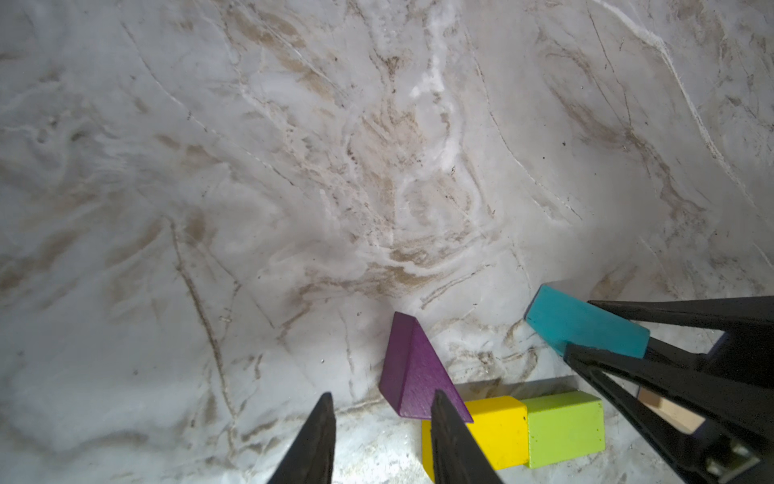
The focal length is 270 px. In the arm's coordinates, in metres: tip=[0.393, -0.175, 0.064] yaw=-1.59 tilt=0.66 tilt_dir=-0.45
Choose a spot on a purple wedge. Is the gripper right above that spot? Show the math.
Purple wedge: at (414, 374)
Where the gripper would land: (353, 364)
Offset right in the image ≈ 0.021 m
Offset up in the image ≈ 0.001 m
Image right, in the arm's axes = (cos(yaw), sin(yaw)) = (cos(-1.59), sin(-1.59)) = (-0.019, -1.000)
Image up, in the arm's axes = (-sin(yaw), cos(yaw)) = (1.000, -0.019)
Move = offset right * image right + offset up * image up = 0.021 * (-0.019, -1.000) + 0.001 * (1.000, -0.019) = (0.001, -0.021) m
Target = tip + move = (0.393, -0.175) + (0.001, -0.021) = (0.394, -0.196) m
Length of the move = sqrt(0.001^2 + (-0.021)^2) = 0.021 m
Lined up (within 0.02 m)? 0.021 >= 0.02, so no
